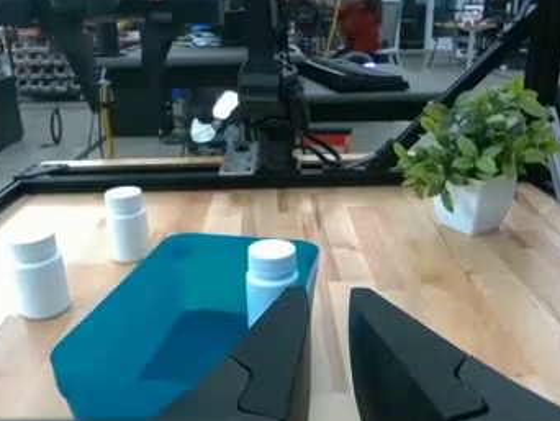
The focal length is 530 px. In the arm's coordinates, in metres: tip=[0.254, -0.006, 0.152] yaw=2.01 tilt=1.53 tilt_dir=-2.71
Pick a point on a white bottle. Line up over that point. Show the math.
White bottle: at (270, 276)
Going straight down, the gripper lands: below the image
Offset right in the image ≈ -0.019 m
Offset up in the image ≈ 0.246 m
Image right, in the arm's axes = (cos(yaw), sin(yaw)) = (cos(2.01), sin(2.01)) = (-0.425, 0.905)
Image up, in the arm's axes = (-sin(yaw), cos(yaw)) = (-0.905, -0.425)
Move = offset right * image right + offset up * image up = -0.019 * (-0.425, 0.905) + 0.246 * (-0.905, -0.425) = (-0.215, -0.122) m
Target = tip + move = (0.254, -0.006) + (-0.215, -0.122) = (0.039, -0.128) m
Distance to move = sqrt((-0.215)^2 + (-0.122)^2) = 0.247 m
Lined up already (within 0.02 m)? 0.247 >= 0.02, so no
